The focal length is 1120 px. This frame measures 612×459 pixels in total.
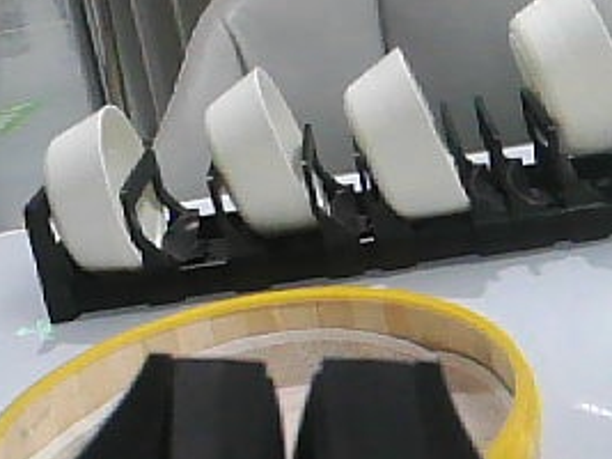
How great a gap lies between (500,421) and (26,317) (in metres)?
0.399

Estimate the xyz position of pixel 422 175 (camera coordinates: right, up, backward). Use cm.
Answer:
(7.2, 3.3, -69.2)

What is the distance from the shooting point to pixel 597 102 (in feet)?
2.239

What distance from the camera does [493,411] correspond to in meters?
0.458

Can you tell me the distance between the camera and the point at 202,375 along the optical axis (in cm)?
11.2

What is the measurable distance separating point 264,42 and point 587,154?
41.6 centimetres

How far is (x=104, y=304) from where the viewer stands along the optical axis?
0.726 m

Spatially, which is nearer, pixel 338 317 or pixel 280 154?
pixel 338 317

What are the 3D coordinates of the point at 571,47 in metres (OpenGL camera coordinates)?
(0.161, 0.110, -0.680)

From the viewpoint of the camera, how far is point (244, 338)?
54.3 cm

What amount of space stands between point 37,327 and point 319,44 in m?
0.449

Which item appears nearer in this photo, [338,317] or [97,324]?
[338,317]

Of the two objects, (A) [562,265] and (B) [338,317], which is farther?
(A) [562,265]

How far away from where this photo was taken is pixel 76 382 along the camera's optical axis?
1.661ft

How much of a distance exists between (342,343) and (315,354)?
0.015 meters

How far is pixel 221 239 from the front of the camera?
781 millimetres

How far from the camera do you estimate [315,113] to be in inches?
41.47

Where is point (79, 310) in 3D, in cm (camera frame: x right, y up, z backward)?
(-14.7, -5.3, -72.8)

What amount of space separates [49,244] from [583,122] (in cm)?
34.4

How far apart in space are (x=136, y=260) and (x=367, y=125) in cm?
17.1

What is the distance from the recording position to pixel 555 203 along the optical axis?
0.731 metres
